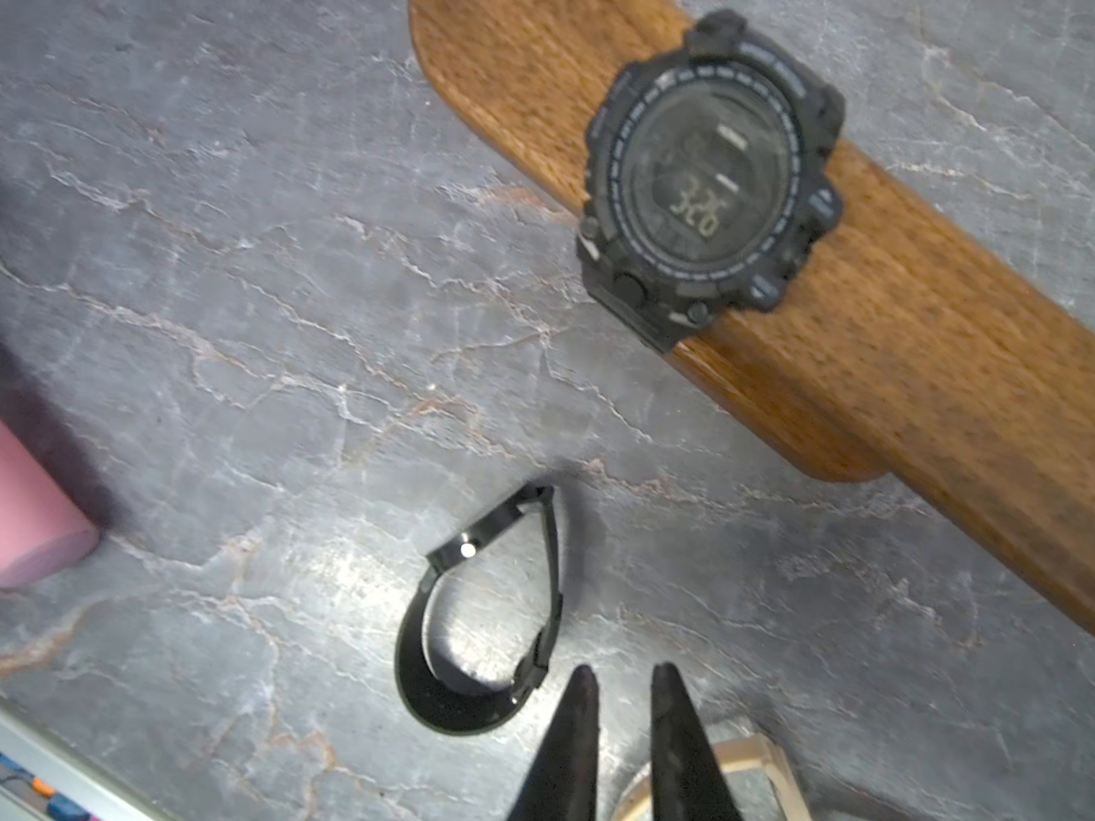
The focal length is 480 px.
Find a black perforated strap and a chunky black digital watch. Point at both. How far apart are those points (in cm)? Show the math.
Black perforated strap: pixel (455, 713), depth ≈ 16.5 cm
Chunky black digital watch: pixel (711, 208), depth ≈ 9.8 cm
Difference in the image plane ≈ 15.2 cm
Depth difference = 16.5 - 9.8 = 6.7 cm
Total distance = √(difference in the image plane² + depth difference²) = √(15.2² + 6.7²) = 16.6 cm
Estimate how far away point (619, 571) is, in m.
0.184
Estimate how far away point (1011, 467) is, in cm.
11.2
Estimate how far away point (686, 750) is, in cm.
7.5
